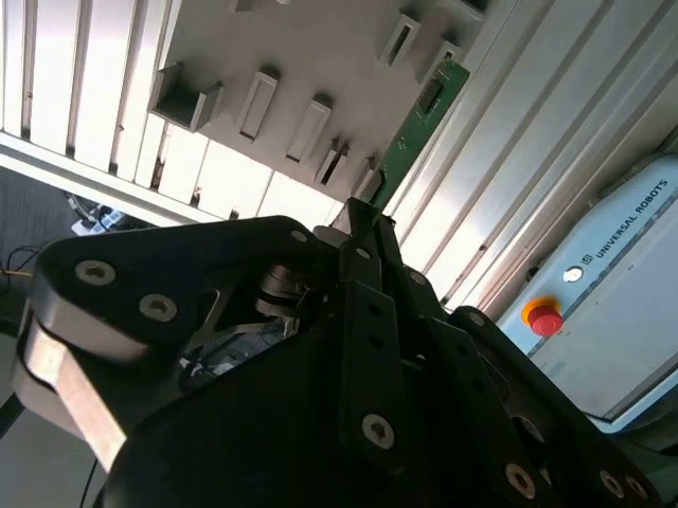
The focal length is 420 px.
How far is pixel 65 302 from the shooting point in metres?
0.066

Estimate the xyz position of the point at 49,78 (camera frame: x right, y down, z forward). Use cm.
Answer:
(-24.3, -14.5, 35.0)

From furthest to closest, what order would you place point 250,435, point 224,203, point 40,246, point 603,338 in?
point 40,246, point 603,338, point 224,203, point 250,435

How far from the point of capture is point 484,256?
0.426 metres

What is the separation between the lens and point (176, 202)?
0.406 m

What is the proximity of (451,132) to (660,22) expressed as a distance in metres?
0.166

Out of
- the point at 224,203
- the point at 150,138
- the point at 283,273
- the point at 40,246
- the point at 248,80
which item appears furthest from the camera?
the point at 40,246

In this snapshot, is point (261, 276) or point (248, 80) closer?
point (261, 276)

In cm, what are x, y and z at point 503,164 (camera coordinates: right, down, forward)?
(14.8, -7.7, 37.3)

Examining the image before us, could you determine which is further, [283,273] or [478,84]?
[478,84]

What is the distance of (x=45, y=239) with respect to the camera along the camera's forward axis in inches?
55.56

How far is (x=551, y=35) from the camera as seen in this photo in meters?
0.318

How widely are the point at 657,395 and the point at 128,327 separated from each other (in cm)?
60.0

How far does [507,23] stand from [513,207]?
15.8 cm

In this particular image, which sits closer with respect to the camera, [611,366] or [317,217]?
[317,217]

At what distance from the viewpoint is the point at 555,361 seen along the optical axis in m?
0.449

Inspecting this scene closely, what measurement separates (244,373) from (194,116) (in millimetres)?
288

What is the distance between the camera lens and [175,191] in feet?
1.313

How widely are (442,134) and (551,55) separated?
10.0 cm

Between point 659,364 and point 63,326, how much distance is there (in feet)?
1.879

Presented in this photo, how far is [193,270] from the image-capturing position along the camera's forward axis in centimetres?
8.6

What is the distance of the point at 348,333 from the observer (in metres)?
0.082

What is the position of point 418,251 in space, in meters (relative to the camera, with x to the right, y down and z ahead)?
(0.083, 0.001, 0.426)
